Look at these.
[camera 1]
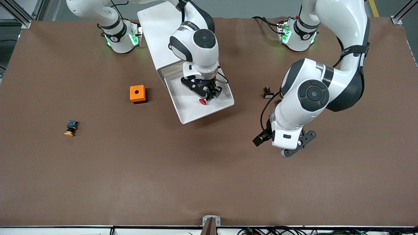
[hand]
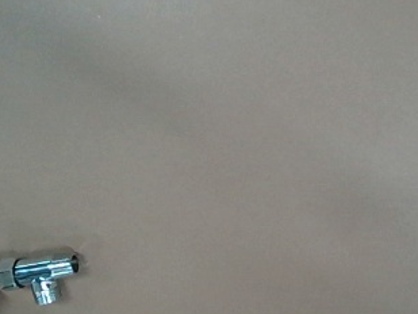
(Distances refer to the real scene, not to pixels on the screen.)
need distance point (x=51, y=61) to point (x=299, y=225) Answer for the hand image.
230 mm

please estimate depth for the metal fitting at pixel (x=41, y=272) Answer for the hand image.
434 mm

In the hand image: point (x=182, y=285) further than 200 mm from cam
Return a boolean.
true

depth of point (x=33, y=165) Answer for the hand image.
442 mm

